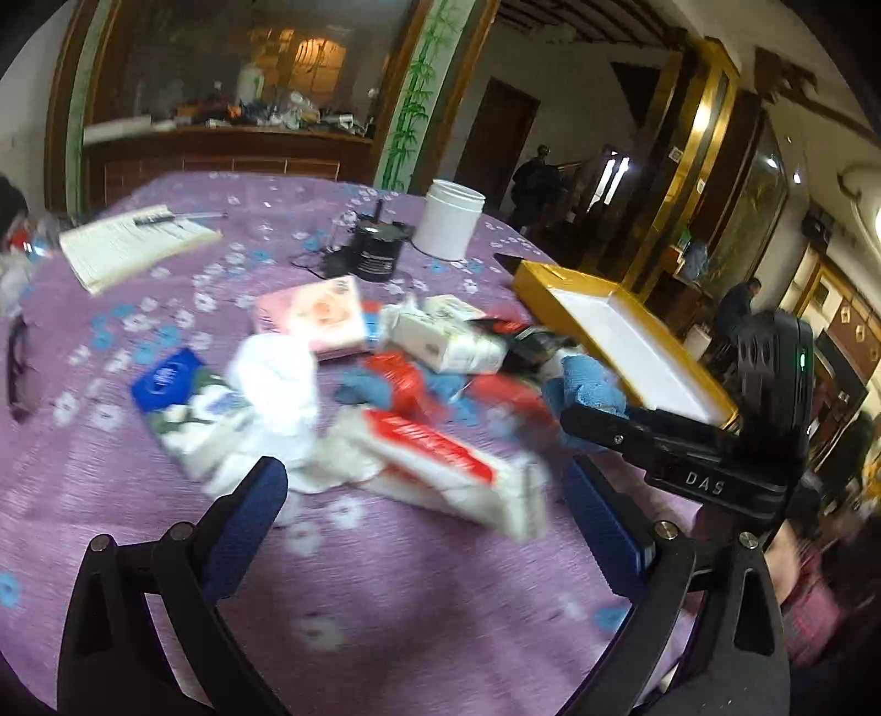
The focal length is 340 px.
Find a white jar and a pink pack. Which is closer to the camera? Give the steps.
White jar: pixel (449, 220), depth ≈ 44.6 cm
Pink pack: pixel (314, 314), depth ≈ 22.1 cm
Depths: 22.1 < 44.6
Closer to the camera: pink pack
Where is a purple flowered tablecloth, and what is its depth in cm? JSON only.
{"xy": [385, 578], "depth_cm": 14.0}
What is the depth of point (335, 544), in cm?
14.7
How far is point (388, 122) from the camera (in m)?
1.052
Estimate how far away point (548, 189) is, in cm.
286.2
